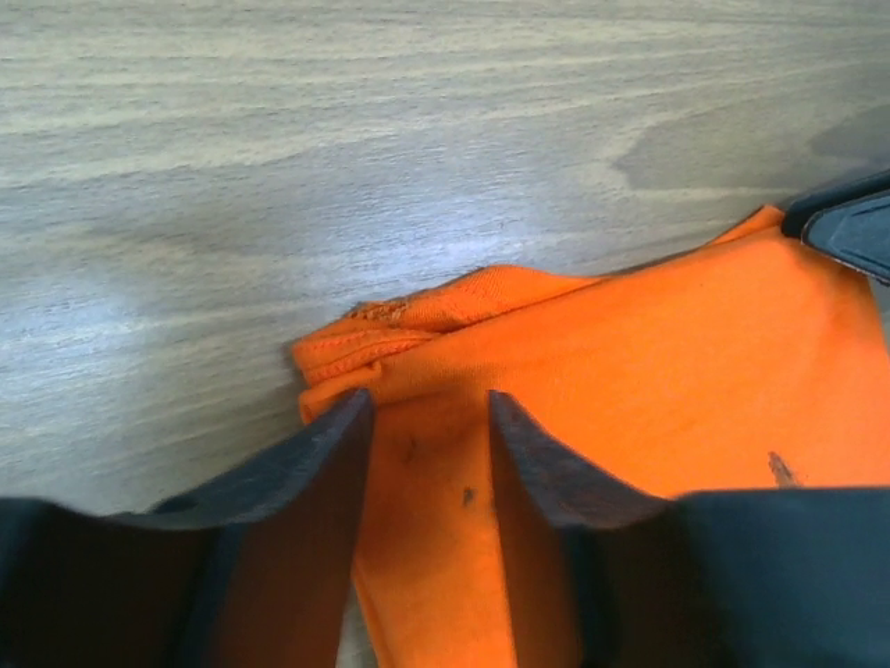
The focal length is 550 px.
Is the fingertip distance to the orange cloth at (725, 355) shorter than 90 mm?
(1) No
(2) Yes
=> 1
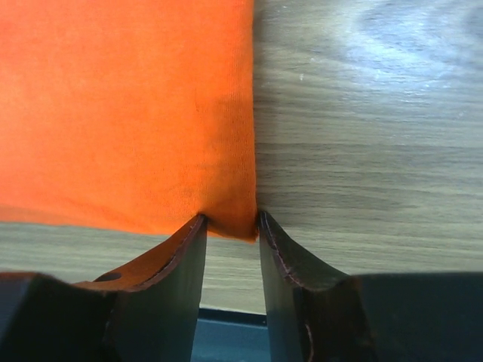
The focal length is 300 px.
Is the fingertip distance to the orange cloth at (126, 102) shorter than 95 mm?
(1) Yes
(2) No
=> 1
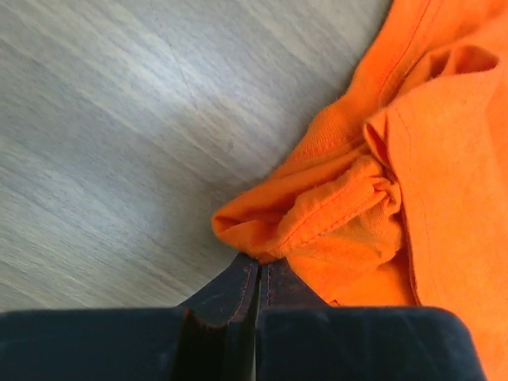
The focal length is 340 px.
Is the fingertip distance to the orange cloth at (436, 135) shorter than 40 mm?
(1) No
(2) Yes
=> 1
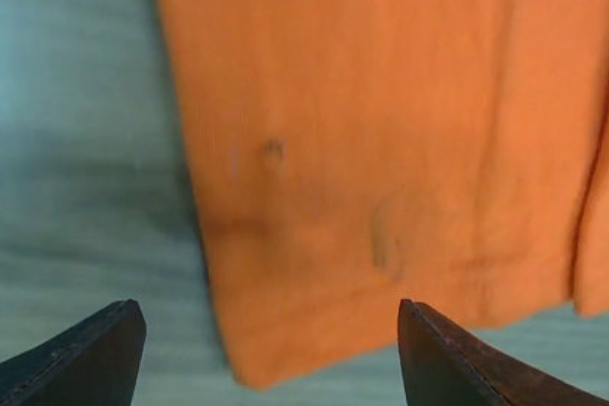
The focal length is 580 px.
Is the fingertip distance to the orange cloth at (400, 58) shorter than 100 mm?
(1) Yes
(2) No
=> 1
